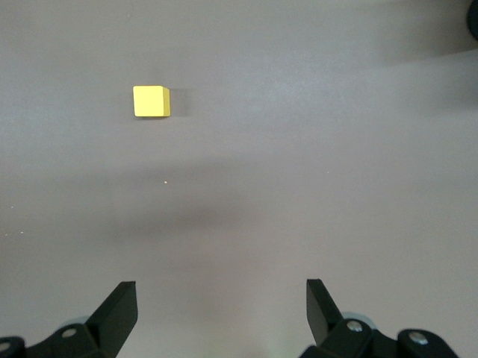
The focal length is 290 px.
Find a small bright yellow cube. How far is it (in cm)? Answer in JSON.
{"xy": [150, 98], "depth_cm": 47.7}
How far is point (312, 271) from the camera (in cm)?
59.1
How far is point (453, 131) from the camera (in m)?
0.534
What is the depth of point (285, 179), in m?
0.554
